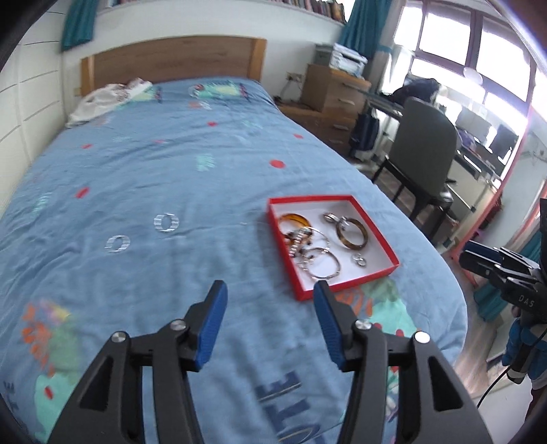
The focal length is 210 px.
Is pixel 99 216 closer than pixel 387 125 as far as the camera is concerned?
Yes

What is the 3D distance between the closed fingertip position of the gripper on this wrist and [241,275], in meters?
0.19

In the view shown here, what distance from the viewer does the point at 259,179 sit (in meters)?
0.51

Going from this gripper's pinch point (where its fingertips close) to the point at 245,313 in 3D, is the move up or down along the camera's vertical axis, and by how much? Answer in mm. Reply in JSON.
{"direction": "down", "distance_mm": 81}

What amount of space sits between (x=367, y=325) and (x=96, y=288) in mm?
369

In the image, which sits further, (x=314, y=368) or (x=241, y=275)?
(x=241, y=275)

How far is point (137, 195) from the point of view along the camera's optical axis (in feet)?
1.28

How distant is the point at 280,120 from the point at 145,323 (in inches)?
39.46

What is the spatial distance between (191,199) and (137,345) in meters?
0.38

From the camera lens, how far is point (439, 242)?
3.929ft

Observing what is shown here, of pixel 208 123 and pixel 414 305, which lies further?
pixel 208 123

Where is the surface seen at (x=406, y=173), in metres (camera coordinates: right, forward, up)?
(0.769, 0.976, 0.321)

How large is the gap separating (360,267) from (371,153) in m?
1.83

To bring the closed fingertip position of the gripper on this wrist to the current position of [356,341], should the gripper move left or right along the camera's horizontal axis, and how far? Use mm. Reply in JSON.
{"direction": "right", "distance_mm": 34}

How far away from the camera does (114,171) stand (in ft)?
1.44

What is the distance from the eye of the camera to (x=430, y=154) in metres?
0.79

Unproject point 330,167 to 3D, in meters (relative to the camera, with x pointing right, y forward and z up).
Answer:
(0.187, 0.622, 0.197)

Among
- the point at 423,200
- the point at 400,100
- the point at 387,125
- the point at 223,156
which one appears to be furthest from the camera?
the point at 387,125

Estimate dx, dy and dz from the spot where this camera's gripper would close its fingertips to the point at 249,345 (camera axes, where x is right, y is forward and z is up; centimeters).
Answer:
(-2.8, 11.4, -11.7)

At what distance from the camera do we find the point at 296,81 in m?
1.63

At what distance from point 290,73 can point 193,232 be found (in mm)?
1910

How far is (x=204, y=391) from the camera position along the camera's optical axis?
0.19m

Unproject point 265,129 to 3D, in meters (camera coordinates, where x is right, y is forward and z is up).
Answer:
(-0.023, 0.792, 0.412)

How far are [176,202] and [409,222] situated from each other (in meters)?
0.60

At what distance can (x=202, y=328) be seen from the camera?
73mm

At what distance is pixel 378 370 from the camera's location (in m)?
0.05

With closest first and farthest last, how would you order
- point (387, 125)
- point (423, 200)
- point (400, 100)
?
point (423, 200) < point (400, 100) < point (387, 125)
